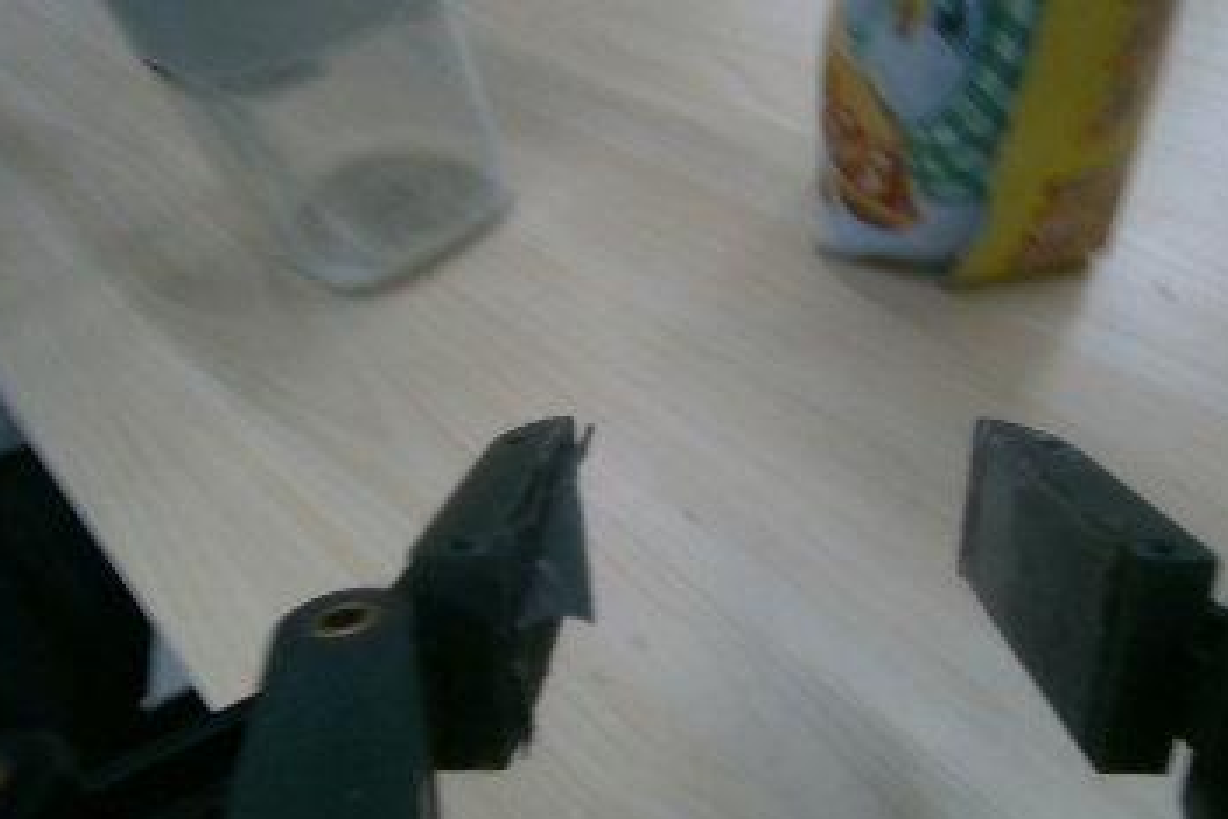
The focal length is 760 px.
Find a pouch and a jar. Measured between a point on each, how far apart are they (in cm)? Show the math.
Pouch: pixel (995, 120), depth ≈ 16.6 cm
Jar: pixel (376, 194), depth ≈ 21.8 cm
Gap across the image ≈ 15.8 cm
Depth gap = 21.8 - 16.6 = 5.2 cm
Straight-line distance = sqrt(gap across the image^2 + depth gap^2) = sqrt(15.8^2 + 5.2^2) = 16.6 cm
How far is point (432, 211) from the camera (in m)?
0.232
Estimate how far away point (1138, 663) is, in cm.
6.8
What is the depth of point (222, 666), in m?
0.159
